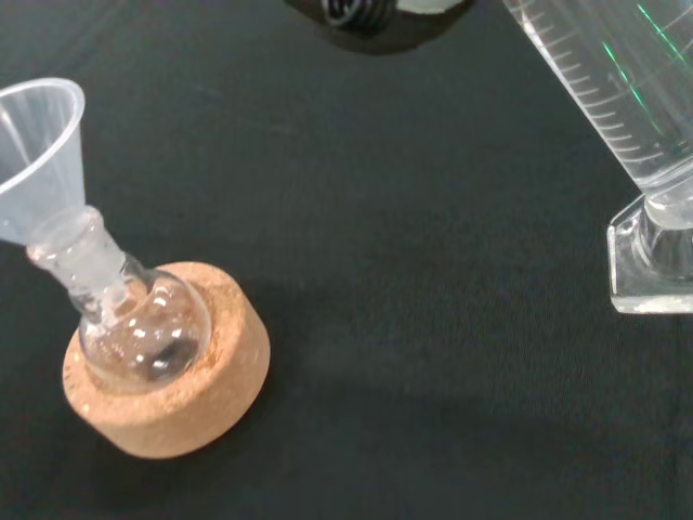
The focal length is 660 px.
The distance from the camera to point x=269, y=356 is 28.5 cm.
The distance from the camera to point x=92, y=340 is 25.4 cm.
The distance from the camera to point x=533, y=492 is 22.2 cm.
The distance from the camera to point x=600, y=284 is 26.9 cm.
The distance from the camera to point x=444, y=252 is 30.1 cm.
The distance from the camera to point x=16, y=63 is 56.7 cm.
